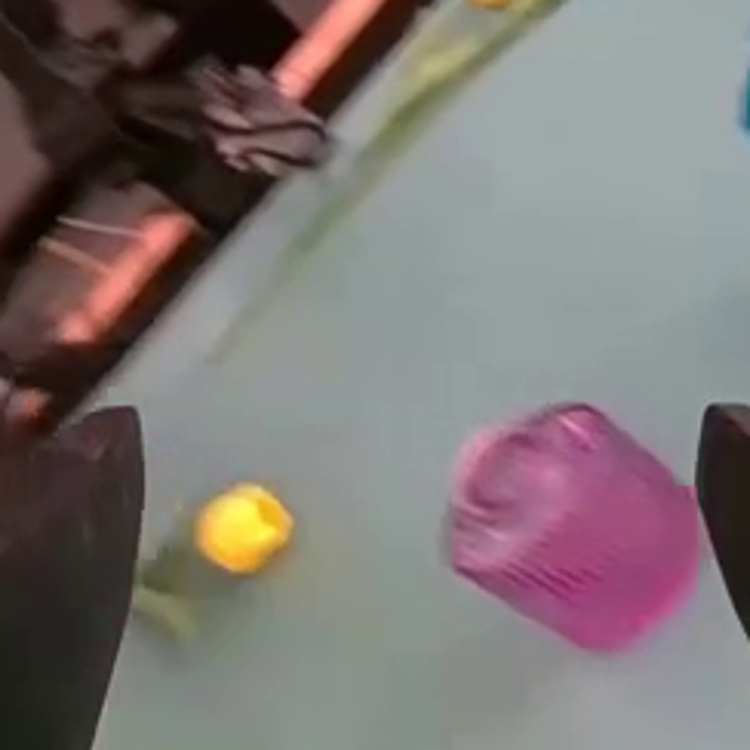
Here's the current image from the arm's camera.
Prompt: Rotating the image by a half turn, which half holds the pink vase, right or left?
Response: left

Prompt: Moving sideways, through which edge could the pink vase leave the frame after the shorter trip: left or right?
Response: right

